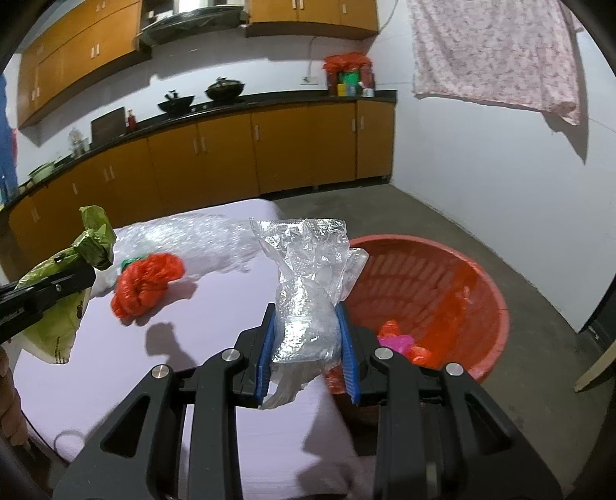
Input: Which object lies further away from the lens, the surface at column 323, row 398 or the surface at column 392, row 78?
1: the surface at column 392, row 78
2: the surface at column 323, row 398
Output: 1
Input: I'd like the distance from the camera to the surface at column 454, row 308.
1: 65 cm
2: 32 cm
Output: 2
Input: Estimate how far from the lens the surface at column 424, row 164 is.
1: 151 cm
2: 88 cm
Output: 1
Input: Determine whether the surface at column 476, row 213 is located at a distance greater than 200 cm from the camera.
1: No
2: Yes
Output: 1
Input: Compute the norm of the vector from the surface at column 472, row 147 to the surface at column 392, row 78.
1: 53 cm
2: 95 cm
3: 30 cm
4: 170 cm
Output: 2
